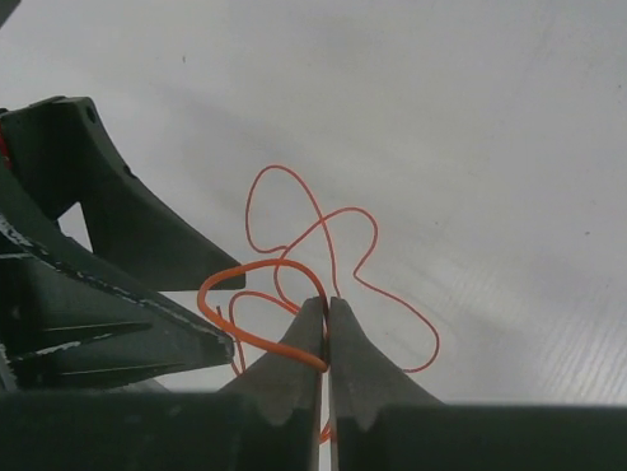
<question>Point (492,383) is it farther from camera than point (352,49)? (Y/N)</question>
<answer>N</answer>
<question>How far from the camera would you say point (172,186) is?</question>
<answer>around 45.7 cm</answer>
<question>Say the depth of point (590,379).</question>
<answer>around 30.8 cm</answer>
